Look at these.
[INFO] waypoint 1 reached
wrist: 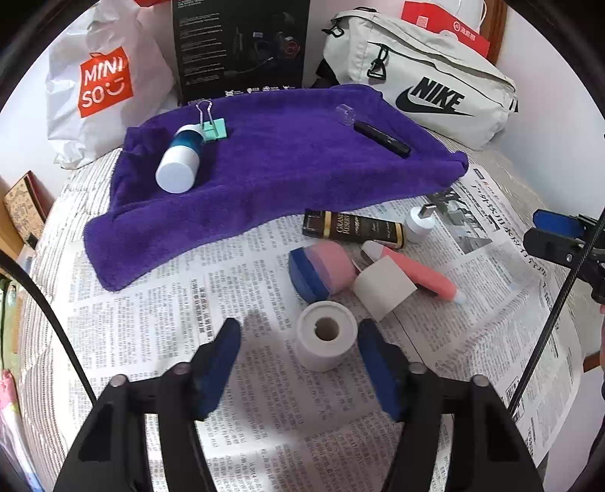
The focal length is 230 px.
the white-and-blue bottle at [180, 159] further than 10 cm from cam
Yes
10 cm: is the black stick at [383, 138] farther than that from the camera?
Yes
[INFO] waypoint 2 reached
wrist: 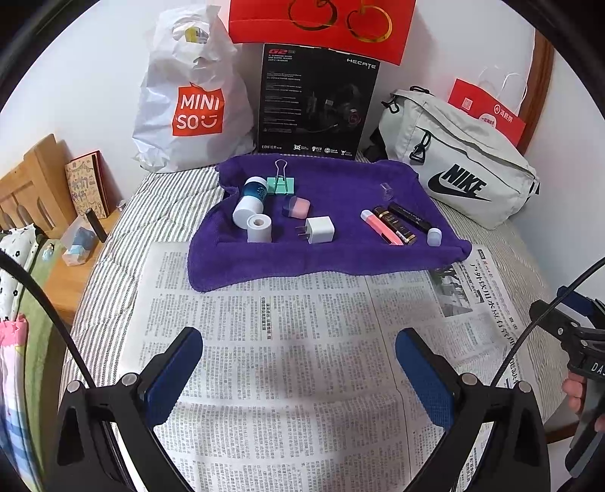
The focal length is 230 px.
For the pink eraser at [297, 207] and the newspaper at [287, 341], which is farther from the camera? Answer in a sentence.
In terms of distance to the camera, between the pink eraser at [297, 207] and the newspaper at [287, 341] the larger belongs to the pink eraser.
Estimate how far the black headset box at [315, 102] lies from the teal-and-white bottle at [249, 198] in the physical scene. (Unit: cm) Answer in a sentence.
The estimated distance from the black headset box at [315, 102] to the teal-and-white bottle at [249, 198] is 25.0 cm.
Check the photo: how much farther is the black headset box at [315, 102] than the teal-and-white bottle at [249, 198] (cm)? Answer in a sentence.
The difference in camera distance, the black headset box at [315, 102] minus the teal-and-white bottle at [249, 198], is 9.3 cm.
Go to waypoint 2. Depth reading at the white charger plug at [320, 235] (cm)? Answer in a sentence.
By my estimate, the white charger plug at [320, 235] is 27.9 cm from the camera.
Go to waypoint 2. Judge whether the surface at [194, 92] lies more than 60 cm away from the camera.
No
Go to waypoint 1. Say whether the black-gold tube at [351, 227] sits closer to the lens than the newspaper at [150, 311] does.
No
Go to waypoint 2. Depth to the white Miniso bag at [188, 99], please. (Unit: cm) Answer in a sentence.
The range from the camera to the white Miniso bag at [188, 99] is 28.3 cm.
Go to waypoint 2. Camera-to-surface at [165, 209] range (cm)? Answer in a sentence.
The z-distance from the camera to the surface at [165, 209] is 31.7 cm.
